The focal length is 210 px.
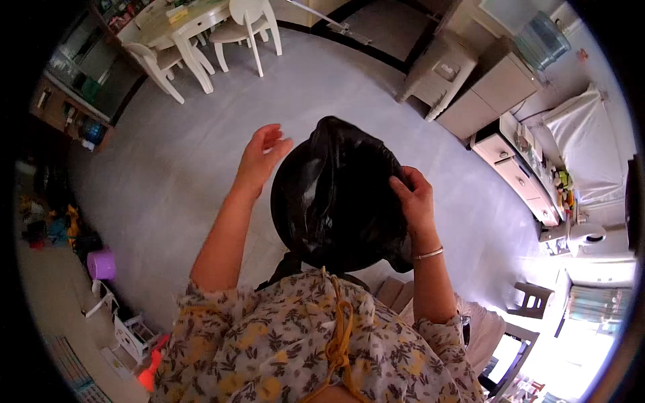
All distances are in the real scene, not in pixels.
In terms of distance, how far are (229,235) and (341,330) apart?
0.207 meters

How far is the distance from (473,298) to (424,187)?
1.787 metres

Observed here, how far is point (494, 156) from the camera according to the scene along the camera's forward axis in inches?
52.57

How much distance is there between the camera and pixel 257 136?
0.316 meters

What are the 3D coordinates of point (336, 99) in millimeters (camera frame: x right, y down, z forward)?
(69, -851, 1470)

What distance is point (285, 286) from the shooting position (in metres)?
0.329

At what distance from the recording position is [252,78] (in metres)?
1.382

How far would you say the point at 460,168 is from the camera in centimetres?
141.6

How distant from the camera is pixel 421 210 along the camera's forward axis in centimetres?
30.6

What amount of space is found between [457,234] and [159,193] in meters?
2.336

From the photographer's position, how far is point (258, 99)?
1371 mm

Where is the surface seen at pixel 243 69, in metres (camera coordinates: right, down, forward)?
(-0.729, -1.188, 1.372)

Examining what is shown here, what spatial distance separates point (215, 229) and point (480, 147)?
1883 millimetres

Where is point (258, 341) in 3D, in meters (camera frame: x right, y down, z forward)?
(-0.075, 0.144, 0.178)

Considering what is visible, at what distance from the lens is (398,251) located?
339mm

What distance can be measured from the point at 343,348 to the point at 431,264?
0.218 m

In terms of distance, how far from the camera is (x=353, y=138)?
13.18 inches
